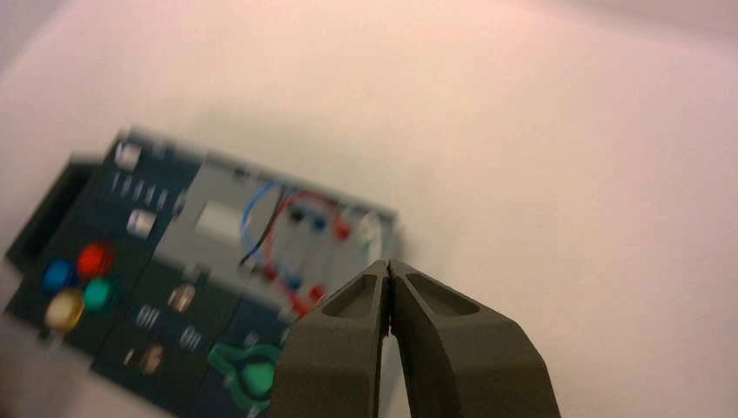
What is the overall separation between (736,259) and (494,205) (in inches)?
9.28

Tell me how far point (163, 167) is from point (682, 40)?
63.1 centimetres

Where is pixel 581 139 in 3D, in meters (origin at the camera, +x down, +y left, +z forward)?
(-0.078, -0.248, 0.425)

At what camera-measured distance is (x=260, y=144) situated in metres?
0.486

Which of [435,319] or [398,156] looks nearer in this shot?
[435,319]

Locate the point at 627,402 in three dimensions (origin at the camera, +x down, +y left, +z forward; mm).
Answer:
(177, -234, 330)

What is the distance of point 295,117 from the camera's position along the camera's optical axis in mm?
495

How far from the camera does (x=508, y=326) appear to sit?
0.265 ft

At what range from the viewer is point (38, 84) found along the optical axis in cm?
57.2

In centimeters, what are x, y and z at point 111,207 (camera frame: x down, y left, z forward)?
(0.1, 25.6, 36.8)

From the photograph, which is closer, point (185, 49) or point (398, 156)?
point (398, 156)

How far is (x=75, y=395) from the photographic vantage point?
0.380 meters

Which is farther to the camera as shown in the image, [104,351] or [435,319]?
[104,351]

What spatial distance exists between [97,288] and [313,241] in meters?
0.200

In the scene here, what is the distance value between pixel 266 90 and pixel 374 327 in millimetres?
496

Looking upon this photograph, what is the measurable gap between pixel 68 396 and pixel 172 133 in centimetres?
32.8

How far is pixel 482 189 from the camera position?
1.373 feet

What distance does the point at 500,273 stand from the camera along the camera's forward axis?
38.2 cm

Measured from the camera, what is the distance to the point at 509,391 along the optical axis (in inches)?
2.72

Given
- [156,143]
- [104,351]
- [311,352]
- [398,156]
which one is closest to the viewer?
[311,352]

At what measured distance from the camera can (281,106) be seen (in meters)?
0.505

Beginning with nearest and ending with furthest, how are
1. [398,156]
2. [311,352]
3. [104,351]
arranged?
1. [311,352]
2. [104,351]
3. [398,156]

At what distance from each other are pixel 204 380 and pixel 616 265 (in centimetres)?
40.3
